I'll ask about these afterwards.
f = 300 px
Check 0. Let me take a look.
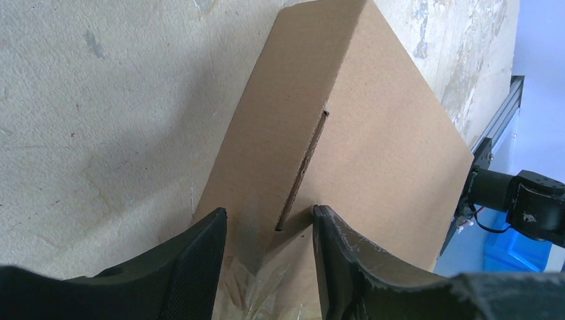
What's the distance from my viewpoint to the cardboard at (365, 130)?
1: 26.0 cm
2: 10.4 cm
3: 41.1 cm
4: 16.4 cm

4

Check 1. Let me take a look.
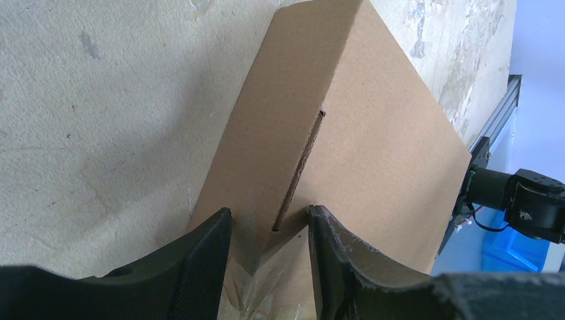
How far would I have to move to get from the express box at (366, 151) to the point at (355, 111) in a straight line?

2.8 cm

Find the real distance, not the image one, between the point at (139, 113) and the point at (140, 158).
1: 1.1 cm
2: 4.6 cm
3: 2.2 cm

3

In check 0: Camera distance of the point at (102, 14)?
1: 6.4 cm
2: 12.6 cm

2

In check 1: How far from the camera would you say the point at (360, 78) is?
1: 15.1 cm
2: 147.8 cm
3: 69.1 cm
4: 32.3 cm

1

